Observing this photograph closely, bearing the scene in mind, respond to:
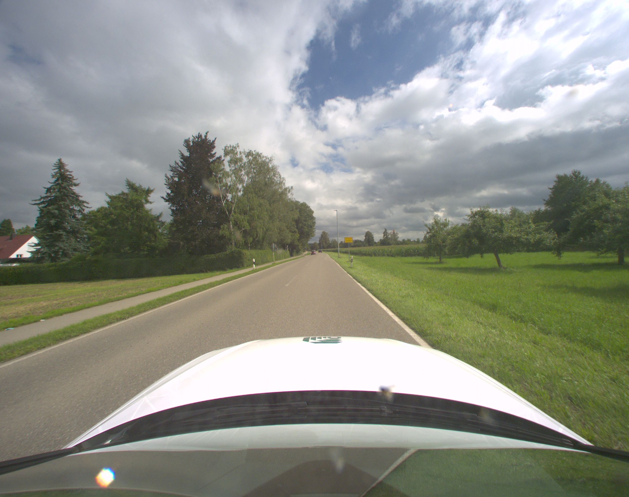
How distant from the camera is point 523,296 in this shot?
695 centimetres

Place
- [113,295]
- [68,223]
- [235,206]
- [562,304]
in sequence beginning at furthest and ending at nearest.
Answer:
[68,223], [235,206], [113,295], [562,304]

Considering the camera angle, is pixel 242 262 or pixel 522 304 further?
pixel 242 262

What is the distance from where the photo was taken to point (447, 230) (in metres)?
25.8

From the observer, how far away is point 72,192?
46624mm

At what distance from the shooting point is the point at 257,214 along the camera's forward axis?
3571 centimetres

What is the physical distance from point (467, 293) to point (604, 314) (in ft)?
9.88

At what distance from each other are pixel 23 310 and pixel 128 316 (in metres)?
10.6

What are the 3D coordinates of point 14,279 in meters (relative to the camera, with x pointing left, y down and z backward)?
(46.57, 4.90, -35.96)

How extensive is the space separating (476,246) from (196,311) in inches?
813

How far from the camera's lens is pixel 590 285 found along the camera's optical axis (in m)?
10.1

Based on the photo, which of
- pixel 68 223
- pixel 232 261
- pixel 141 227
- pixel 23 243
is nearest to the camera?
pixel 232 261

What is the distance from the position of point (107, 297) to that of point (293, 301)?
12.9 metres

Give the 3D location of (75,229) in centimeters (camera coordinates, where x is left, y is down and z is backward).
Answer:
(4791, -341, -4628)

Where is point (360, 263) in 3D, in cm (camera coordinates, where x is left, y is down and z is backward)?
(-413, 166, -2350)

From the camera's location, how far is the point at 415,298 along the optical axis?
22.9 feet

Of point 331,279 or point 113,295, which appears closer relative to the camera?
point 331,279

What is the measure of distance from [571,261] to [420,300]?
2682 cm

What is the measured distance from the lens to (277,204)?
48.1 metres

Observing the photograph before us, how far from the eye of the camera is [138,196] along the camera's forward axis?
39393 mm

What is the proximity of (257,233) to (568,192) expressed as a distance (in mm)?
58763

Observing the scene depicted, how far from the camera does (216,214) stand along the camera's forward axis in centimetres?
3547

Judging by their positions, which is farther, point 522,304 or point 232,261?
point 232,261
